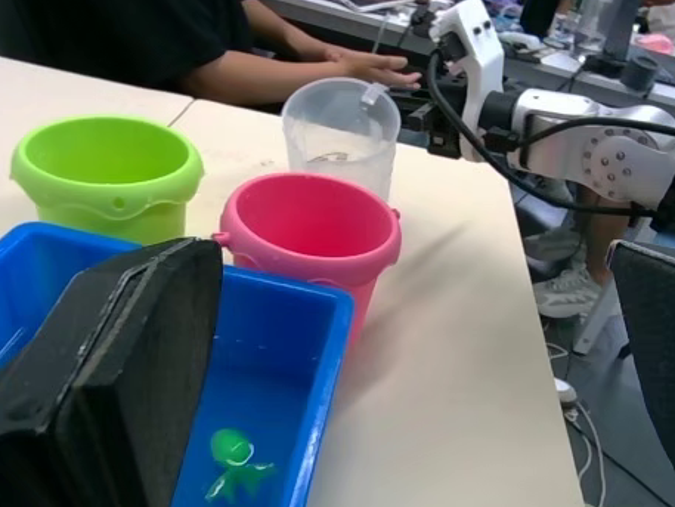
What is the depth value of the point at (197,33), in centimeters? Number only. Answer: 90.2
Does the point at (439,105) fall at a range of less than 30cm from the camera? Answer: No.
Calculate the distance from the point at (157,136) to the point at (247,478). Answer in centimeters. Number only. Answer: 26.4
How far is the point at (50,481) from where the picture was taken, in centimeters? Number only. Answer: 5.7
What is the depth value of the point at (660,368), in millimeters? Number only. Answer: 79
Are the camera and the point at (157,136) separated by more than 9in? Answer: Yes.
